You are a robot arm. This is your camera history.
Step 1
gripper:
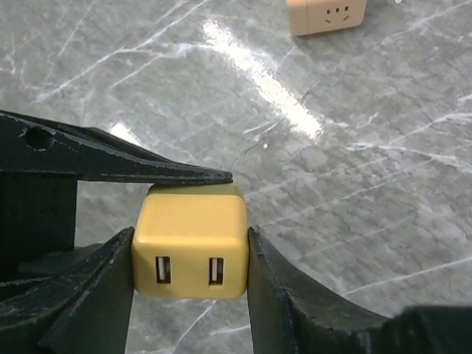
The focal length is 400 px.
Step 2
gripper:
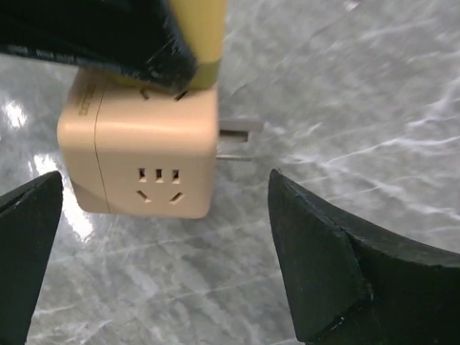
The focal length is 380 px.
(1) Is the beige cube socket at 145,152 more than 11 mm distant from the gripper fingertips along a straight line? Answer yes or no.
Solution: yes
